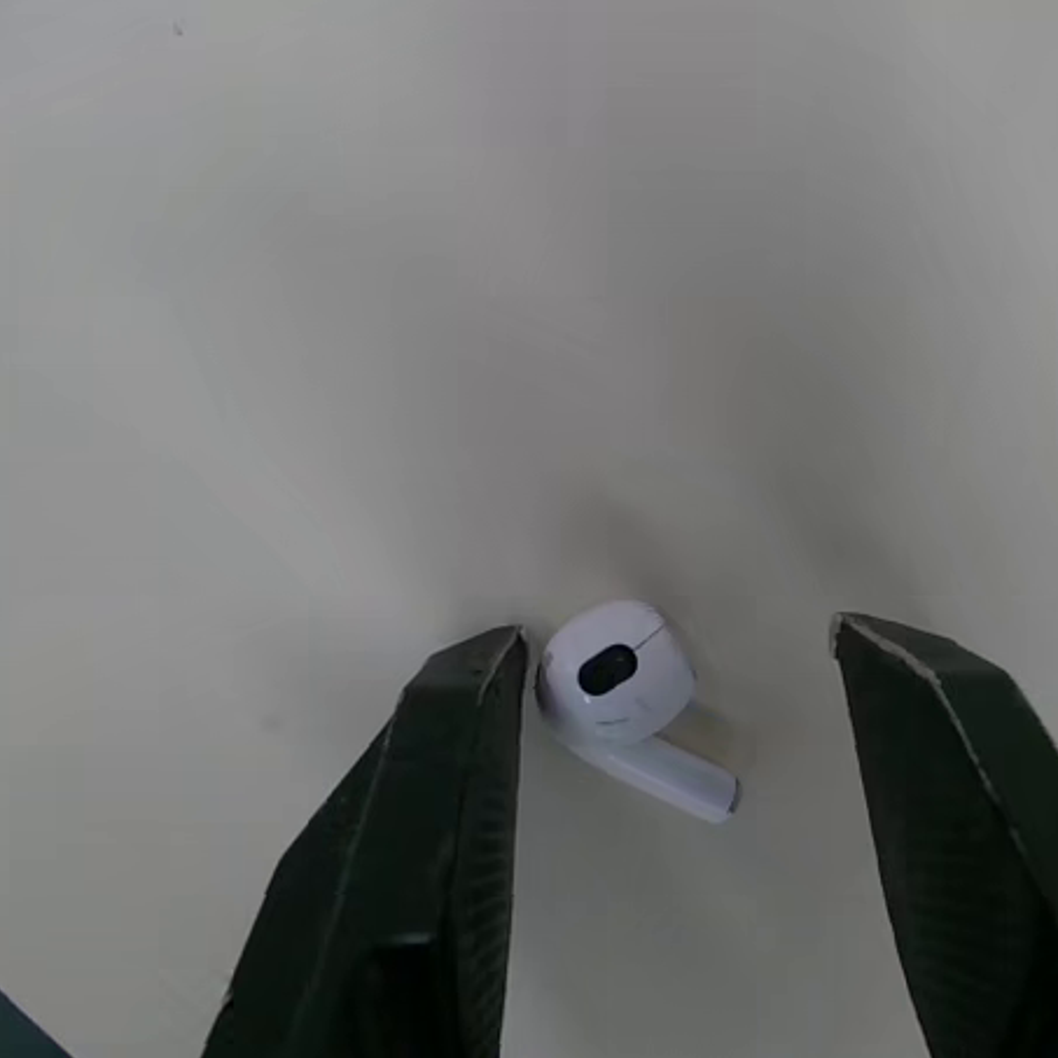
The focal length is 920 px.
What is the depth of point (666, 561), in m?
0.104
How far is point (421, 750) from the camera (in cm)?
7.2
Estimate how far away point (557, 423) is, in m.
0.100
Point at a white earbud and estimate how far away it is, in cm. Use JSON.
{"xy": [615, 680], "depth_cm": 9.6}
